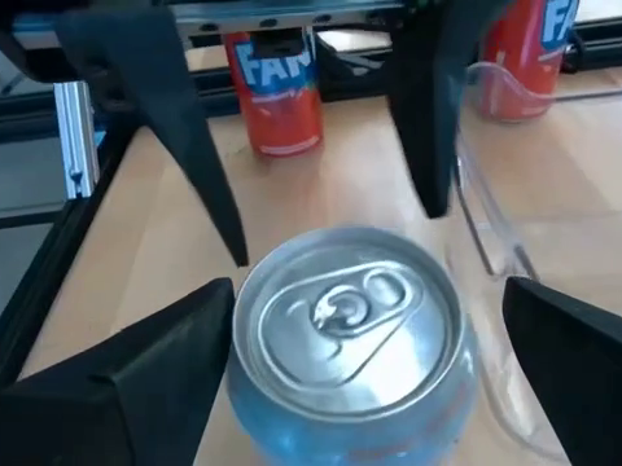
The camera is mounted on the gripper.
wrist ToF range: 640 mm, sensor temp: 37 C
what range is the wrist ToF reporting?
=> 640 mm
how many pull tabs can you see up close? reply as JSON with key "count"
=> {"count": 1}
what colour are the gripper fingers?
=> The gripper fingers are black.
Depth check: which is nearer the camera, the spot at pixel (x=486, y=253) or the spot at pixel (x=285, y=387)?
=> The spot at pixel (x=285, y=387).
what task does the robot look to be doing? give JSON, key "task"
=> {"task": "picking up or placing a drink can"}
